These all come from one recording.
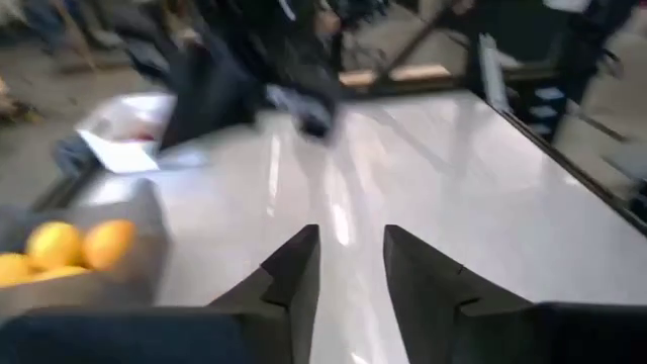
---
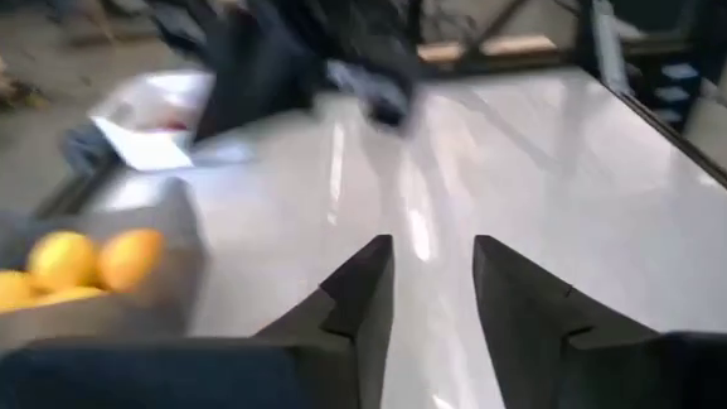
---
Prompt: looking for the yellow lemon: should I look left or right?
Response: Left

